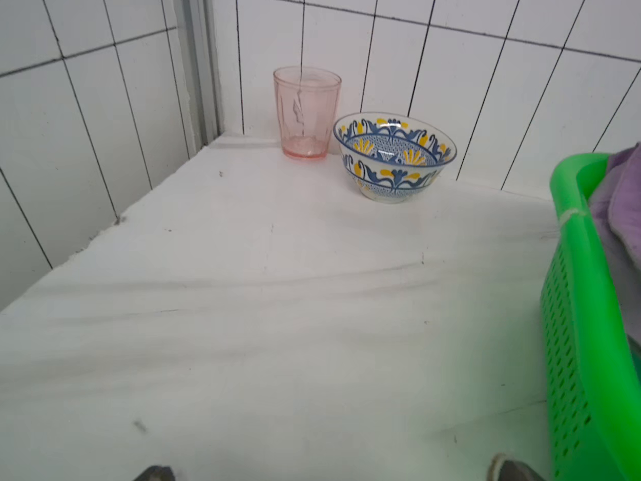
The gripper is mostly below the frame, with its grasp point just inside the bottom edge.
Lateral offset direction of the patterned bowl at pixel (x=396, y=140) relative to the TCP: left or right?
right
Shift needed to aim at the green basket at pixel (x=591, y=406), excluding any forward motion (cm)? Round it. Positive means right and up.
[9, 0]
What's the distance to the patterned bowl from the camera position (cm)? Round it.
40
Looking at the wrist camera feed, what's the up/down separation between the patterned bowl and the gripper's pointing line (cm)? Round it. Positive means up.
4
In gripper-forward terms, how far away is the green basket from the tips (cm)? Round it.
2
